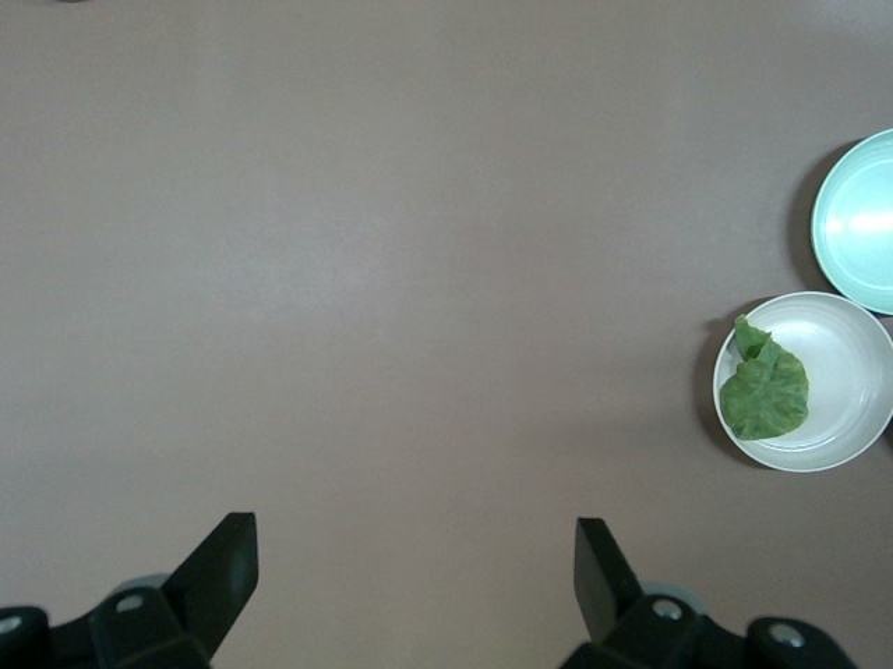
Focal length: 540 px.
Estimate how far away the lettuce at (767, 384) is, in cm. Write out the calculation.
True size ≈ 10.9 cm
Edges: (755, 439), (777, 342)
Size in the image = √((777 - 755)² + (439 - 342)²) = 99 px
Depth = focal length · true size / size in the image = 540 · 10.9 / 99 = 59.5 cm
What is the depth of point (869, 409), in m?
0.587
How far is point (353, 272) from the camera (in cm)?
62.0
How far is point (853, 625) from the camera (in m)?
0.622
